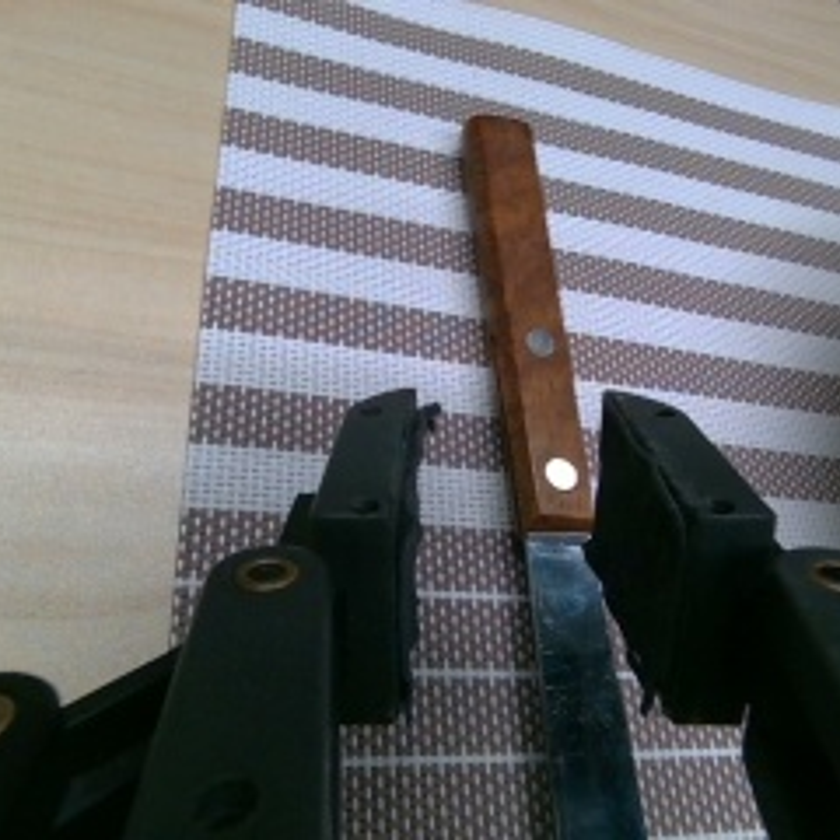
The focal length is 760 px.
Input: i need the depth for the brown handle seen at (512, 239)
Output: It's roughly 15.6 centimetres from the lens.
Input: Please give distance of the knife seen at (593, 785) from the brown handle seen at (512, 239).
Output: It comes to 10.2 centimetres.
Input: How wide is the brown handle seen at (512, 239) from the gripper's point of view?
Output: My estimate is 1.4 centimetres.
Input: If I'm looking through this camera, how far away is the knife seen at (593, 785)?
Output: The depth is 11.5 centimetres.
